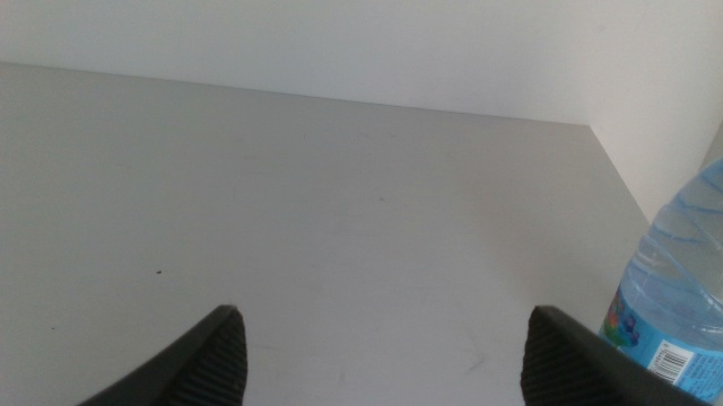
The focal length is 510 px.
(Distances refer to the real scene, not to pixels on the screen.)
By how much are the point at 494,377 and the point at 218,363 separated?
0.234 metres

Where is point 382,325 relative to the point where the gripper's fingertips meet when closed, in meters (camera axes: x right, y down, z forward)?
(0.007, 0.046, 0.204)

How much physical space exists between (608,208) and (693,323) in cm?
24.5

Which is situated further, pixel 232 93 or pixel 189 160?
pixel 232 93

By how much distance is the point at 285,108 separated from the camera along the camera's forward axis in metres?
0.595

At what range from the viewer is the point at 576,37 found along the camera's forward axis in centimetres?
56.9

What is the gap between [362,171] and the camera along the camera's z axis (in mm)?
485

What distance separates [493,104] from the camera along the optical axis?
2.041 feet

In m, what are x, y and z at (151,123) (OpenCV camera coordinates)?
(-0.219, -0.083, 0.536)

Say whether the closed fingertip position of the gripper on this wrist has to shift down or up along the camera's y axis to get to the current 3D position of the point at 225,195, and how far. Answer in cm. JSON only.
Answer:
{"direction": "up", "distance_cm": 3.7}

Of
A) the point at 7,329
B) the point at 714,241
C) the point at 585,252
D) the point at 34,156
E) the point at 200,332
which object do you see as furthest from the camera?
the point at 34,156

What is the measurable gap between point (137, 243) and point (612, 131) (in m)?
0.547

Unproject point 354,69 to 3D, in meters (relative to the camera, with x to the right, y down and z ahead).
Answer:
(-0.009, -0.160, 0.613)

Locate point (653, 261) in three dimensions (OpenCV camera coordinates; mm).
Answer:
(141, 28, 249)

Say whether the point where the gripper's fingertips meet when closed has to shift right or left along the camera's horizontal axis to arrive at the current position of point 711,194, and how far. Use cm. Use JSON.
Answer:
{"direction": "right", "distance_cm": 15.0}

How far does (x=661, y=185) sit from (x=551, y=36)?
0.843 ft

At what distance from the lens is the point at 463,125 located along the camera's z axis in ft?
1.959

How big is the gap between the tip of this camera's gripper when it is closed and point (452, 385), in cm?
19.1

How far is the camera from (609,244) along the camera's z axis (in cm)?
41.8

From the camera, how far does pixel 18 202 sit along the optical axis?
40.2 centimetres

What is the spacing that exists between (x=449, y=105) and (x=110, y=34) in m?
0.419

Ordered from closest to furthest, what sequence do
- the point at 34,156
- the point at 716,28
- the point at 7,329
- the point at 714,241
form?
the point at 714,241, the point at 7,329, the point at 34,156, the point at 716,28

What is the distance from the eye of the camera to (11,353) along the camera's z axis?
284 millimetres

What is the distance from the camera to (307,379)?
28.5cm

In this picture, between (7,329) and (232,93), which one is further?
(232,93)

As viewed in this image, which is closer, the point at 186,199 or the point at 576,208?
the point at 186,199

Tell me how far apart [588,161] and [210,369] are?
52.8 cm
